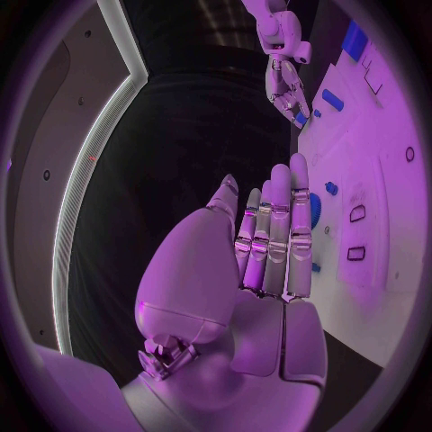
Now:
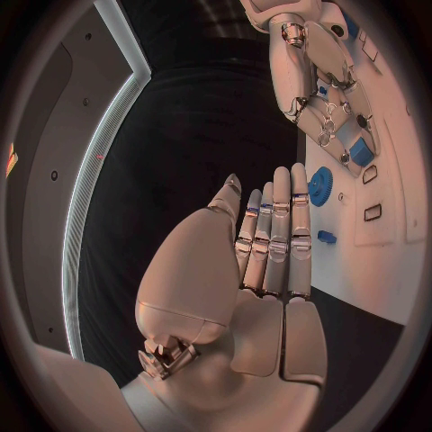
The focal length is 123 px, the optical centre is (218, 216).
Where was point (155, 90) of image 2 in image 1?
[151, 93]
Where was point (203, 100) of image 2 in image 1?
[198, 107]
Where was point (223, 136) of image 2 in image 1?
[216, 145]
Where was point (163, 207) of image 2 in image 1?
[154, 214]
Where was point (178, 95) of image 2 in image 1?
[174, 100]
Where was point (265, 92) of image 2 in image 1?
[260, 102]
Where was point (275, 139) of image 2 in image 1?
[268, 151]
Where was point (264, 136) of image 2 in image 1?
[256, 147]
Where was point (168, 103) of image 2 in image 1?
[163, 108]
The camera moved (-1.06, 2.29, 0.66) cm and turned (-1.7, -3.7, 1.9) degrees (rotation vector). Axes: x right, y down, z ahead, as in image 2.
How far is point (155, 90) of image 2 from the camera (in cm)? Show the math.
Same point in image 1: (151, 93)
Lens distortion: too large to triangulate
Estimated depth ≈ 89.1 cm
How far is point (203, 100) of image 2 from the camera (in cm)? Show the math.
Same point in image 1: (198, 107)
Lens distortion: too large to triangulate
Estimated depth ≈ 75.6 cm
